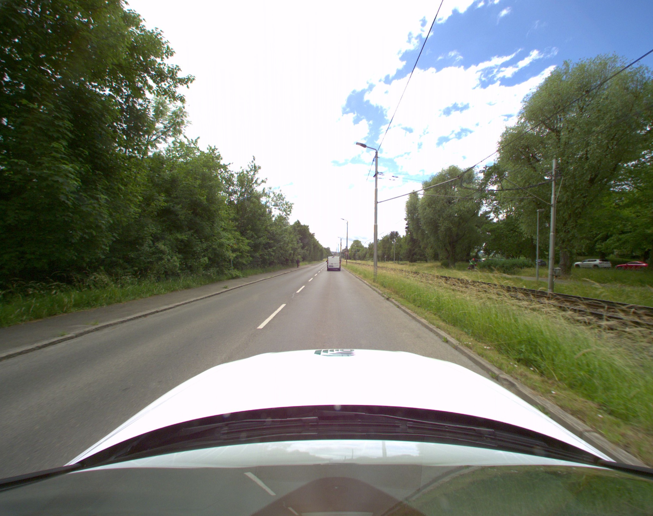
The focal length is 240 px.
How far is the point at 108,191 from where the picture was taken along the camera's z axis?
798 centimetres

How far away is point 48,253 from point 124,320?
132 inches

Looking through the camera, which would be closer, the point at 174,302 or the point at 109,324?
the point at 109,324

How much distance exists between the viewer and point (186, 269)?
566 inches

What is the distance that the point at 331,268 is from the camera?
32290 millimetres

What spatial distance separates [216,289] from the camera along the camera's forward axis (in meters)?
12.3

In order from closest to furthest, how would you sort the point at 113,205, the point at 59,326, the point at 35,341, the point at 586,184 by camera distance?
the point at 35,341 < the point at 59,326 < the point at 113,205 < the point at 586,184

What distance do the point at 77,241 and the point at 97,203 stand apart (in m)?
1.49

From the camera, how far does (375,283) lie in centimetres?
1437

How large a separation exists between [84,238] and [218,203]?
8.25 meters

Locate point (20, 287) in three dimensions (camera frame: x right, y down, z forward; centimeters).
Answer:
(-892, 89, 702)

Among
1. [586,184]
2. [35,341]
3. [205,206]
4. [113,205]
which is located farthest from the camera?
[586,184]

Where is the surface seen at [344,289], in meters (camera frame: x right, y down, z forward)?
(0.69, 1.62, 12.25)

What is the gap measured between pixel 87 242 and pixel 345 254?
3999 centimetres

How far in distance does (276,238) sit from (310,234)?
49.9 m

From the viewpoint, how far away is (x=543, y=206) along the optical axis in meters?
22.3

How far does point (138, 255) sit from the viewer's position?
33.8 feet

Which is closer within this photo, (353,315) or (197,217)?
(353,315)

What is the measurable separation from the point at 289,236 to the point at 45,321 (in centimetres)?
3197

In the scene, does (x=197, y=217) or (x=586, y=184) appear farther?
(x=586, y=184)

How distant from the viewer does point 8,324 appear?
17.6 ft

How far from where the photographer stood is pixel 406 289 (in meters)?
8.40

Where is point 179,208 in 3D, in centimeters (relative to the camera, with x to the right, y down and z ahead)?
(-784, -242, 1261)
